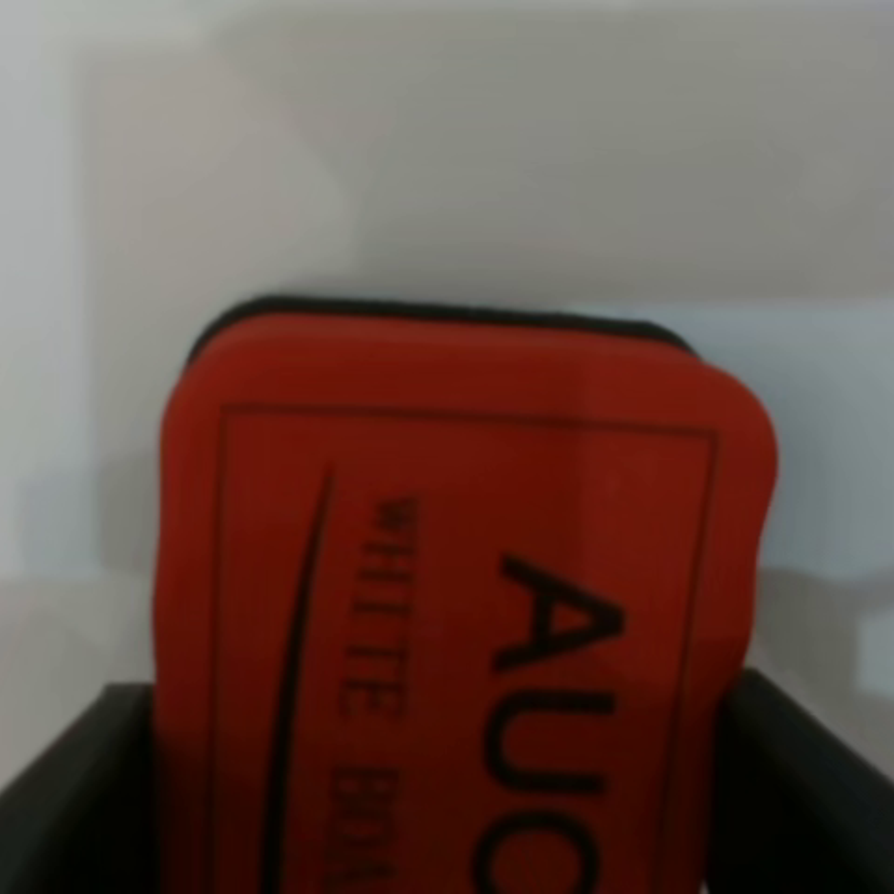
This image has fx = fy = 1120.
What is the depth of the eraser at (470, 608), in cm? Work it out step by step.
Physical span ~ 5.8 cm
Edges: (153, 592), (752, 623)
Apparent span = sqrt((752 - 153)**2 + (623 - 592)**2) = 600 px
Depth = focal length * physical span / apparent span = 1120 * 5.8 / 600 = 10.8 cm
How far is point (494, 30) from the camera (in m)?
0.116
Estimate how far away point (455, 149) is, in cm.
11.7
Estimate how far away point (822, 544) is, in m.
0.132
